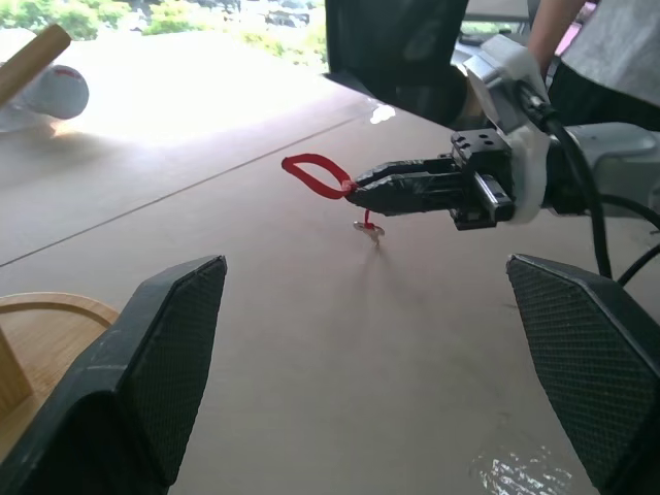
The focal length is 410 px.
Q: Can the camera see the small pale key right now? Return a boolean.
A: true
